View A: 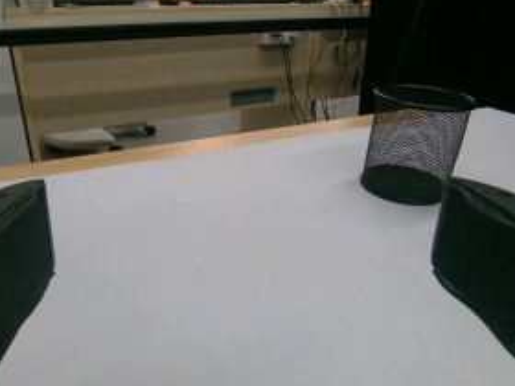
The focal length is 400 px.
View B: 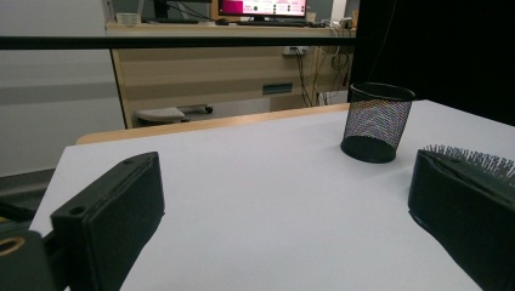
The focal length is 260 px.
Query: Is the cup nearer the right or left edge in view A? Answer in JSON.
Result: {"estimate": "right"}
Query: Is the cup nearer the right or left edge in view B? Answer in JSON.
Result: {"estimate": "right"}
